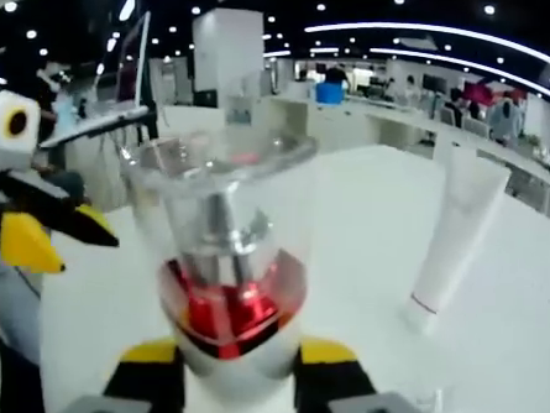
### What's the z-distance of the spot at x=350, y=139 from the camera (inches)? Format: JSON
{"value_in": 107.0}

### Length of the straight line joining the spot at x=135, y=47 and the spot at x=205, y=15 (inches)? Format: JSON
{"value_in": 182.5}

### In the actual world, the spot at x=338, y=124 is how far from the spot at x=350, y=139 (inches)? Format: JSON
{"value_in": 8.6}

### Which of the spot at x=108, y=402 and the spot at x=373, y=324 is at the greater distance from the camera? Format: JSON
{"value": "spot at x=373, y=324"}

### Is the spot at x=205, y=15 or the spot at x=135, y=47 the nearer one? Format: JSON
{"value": "spot at x=135, y=47"}

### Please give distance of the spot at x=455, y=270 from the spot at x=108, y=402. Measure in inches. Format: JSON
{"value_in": 9.9}

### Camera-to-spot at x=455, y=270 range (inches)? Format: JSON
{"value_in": 7.3}

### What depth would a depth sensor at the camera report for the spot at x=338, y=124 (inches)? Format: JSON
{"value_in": 108.7}

